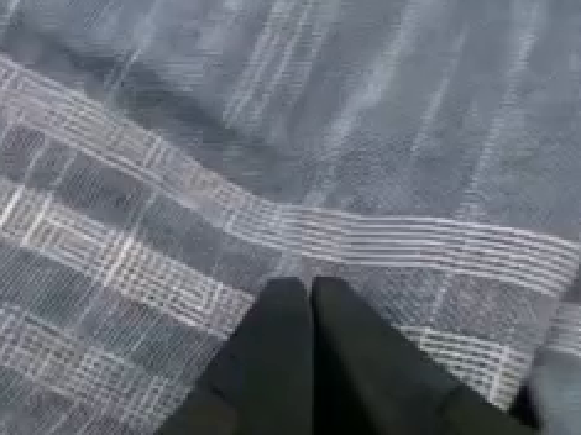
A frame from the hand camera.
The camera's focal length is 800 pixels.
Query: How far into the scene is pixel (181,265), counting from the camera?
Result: 11.1cm
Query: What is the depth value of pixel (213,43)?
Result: 12.3cm
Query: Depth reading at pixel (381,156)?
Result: 12.2cm
